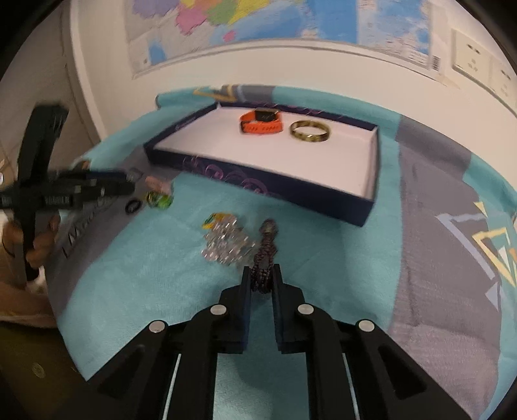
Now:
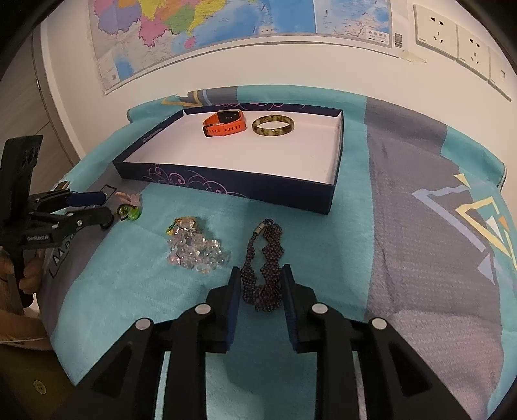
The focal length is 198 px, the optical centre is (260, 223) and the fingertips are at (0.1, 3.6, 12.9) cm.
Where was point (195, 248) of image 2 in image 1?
[234, 246]
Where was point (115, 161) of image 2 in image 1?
[146, 145]
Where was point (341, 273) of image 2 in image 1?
[370, 285]
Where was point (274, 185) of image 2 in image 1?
[314, 192]
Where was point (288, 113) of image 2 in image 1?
[325, 120]
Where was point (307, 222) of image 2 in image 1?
[342, 233]
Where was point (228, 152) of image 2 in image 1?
[266, 151]
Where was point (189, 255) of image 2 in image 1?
[228, 252]
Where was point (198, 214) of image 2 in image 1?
[236, 211]
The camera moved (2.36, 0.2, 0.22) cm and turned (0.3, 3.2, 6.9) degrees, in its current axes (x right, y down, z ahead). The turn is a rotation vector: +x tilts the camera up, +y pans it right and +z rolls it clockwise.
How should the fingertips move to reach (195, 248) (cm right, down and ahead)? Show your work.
Match in image 1: (234, 246)
Lens distortion: too large to triangulate
Depth by eye ≈ 14.1 cm
Right of the camera ≈ -4.8 cm
Down from the camera ≈ 1.8 cm
From the fingertips = (right, down, depth) − fingertips = (-4.8, 1.8, 14.1) − (0.1, 3.6, 12.9) = (-4.9, -1.8, 1.2) cm
Would the fingertips close on that exact spot? no
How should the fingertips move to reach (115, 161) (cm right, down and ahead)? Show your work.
Match in image 1: (146, 145)
Lens distortion: too large to triangulate
Depth by eye ≈ 22.1 cm
Right of the camera ≈ -20.9 cm
Down from the camera ≈ -9.0 cm
From the fingertips = (right, down, depth) − fingertips = (-20.9, -9.0, 22.1) − (0.1, 3.6, 12.9) = (-21.0, -12.6, 9.2) cm
Would the fingertips close on that exact spot? no
